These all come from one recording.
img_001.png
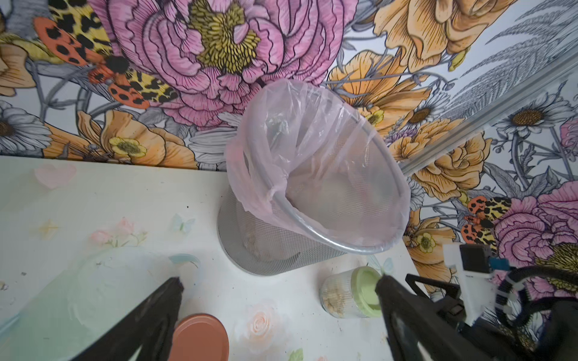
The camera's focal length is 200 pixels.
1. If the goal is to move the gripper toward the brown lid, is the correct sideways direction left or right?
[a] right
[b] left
[b] left
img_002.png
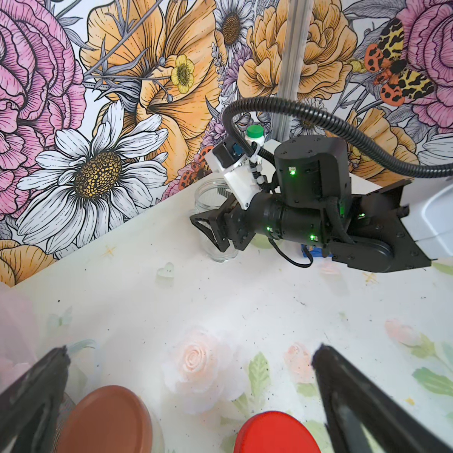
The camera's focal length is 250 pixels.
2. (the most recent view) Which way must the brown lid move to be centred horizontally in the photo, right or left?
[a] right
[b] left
[a] right
